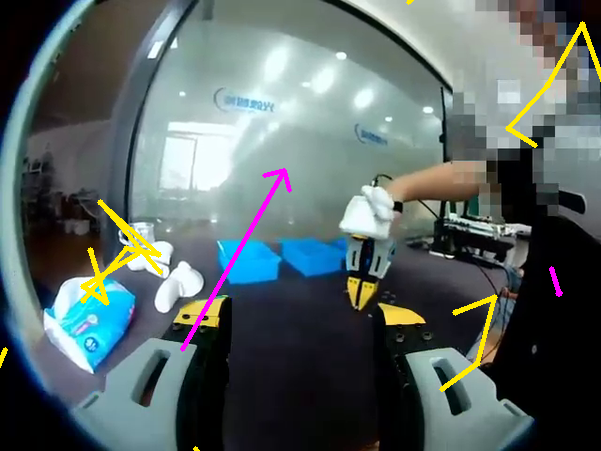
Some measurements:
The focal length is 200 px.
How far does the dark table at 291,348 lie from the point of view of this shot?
21.1 centimetres
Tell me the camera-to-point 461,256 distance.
63.1 centimetres
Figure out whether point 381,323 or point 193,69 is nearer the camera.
point 381,323
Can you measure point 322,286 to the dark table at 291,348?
20.4 centimetres
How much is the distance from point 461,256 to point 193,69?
130.7 centimetres
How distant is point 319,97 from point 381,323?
89.5 centimetres
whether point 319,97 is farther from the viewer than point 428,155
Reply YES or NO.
NO
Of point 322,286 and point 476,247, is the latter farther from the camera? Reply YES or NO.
YES
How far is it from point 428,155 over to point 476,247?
82.5 centimetres
